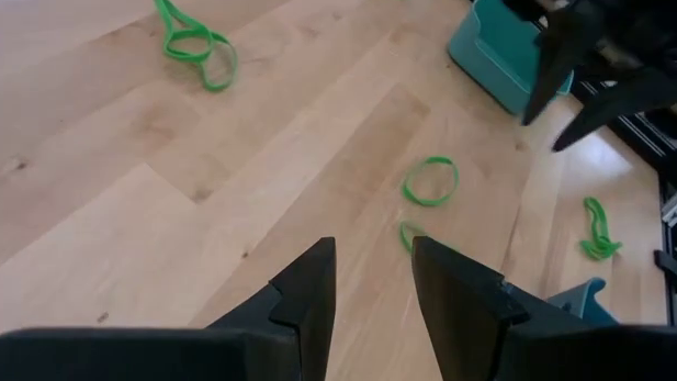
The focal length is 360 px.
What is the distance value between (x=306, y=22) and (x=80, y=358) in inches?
15.00

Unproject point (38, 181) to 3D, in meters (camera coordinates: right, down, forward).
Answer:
(-0.173, -0.005, 0.204)

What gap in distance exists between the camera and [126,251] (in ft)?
0.680

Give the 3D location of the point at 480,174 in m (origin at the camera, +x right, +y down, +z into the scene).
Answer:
(0.151, -0.018, 0.379)

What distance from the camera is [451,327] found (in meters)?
0.077

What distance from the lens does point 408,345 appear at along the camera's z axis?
0.257 meters

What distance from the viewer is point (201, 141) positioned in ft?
0.848

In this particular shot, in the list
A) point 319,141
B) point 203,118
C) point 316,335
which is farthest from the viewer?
point 319,141

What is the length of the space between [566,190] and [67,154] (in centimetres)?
50.2

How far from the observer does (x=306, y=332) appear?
63mm

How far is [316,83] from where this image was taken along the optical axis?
0.333 meters

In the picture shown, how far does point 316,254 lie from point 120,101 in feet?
0.741

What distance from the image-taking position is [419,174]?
1.114 ft

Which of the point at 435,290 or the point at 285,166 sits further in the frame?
the point at 285,166

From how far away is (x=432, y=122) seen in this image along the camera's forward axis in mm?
382

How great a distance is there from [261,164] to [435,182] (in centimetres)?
16.8

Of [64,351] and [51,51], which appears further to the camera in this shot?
[51,51]

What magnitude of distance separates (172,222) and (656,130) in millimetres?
743

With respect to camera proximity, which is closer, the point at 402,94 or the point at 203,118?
the point at 203,118

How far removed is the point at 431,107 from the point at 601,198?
0.909ft

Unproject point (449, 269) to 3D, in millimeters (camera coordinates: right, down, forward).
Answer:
(25, 18, 81)

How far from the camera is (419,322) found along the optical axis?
26.9 centimetres

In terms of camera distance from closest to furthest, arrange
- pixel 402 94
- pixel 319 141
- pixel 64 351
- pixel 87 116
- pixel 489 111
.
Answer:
pixel 64 351, pixel 87 116, pixel 319 141, pixel 402 94, pixel 489 111
